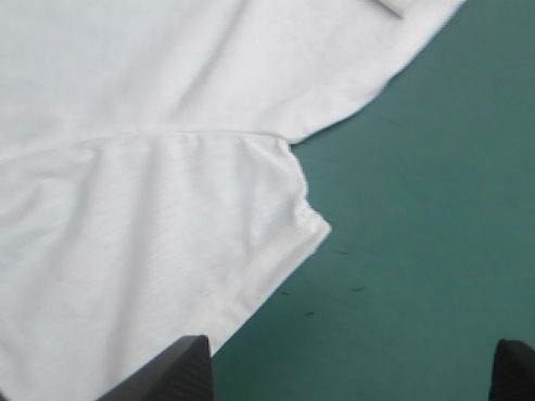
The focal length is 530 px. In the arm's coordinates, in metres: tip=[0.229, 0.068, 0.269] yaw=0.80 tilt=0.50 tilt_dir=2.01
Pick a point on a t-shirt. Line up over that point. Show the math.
T-shirt: at (157, 216)
Spot straight below the gripper: (283, 322)
Error right in the image ≈ -0.070 m
Error up in the image ≈ 0.056 m
Image right, in the arm's axes = (cos(yaw), sin(yaw)) = (cos(0.80), sin(0.80)) = (0.697, 0.717)
Image up, in the arm's axes = (-sin(yaw), cos(yaw)) = (-0.717, 0.697)
Move = error right × image right + error up × image up = -0.070 × (0.697, 0.717) + 0.056 × (-0.717, 0.697) = (-0.089, -0.011) m
Goal = tip + move = (0.229, 0.068) + (-0.089, -0.011) = (0.140, 0.057) m
Distance to move = √((-0.089)² + (-0.011)²) = 0.090 m
Lined up before moving (within 0.02 m)? 0.090 ≥ 0.02, so no
